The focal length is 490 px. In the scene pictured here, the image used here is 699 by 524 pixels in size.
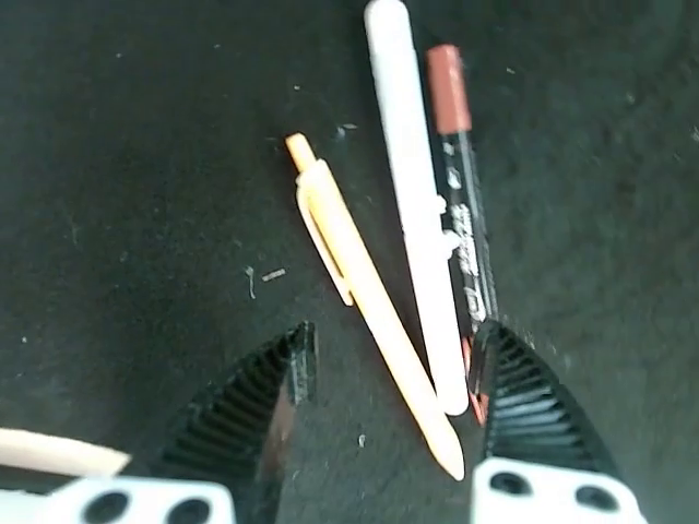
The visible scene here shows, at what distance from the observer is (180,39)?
0.147 m

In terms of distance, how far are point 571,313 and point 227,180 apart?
137 millimetres

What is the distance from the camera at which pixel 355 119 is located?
6.34 inches

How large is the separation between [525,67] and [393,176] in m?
0.055

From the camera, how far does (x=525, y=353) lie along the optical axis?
0.116 meters

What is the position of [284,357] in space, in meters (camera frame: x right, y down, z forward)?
(-0.018, 0.023, 0.118)

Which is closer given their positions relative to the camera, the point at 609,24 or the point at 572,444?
the point at 572,444

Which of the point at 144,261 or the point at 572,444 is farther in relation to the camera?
the point at 144,261

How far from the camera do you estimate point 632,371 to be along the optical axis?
20.3 cm

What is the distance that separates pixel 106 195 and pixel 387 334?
0.103 meters

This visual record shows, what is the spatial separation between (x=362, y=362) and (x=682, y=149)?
141 mm

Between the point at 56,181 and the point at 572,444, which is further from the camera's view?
the point at 56,181

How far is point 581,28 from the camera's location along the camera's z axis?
16.0cm

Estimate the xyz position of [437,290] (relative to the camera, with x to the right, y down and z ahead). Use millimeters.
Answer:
(27, 10, 174)

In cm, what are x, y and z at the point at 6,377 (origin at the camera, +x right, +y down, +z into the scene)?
(-12.0, 3.9, 16.6)

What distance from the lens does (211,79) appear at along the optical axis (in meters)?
0.152

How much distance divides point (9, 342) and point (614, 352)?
0.221m

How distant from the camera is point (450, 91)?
0.520ft

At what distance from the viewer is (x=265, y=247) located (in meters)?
0.168

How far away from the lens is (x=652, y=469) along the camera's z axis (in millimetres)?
221

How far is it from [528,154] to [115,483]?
0.154 m
